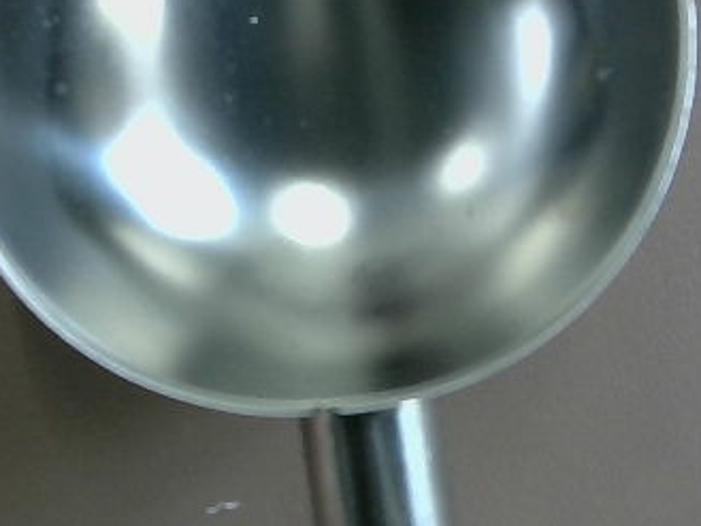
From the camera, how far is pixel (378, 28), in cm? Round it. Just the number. 15
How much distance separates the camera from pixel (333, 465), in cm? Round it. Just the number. 17
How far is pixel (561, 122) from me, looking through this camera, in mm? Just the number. 149
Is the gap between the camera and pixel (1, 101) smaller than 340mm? yes
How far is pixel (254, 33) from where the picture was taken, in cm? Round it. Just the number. 15
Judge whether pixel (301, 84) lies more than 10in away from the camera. no
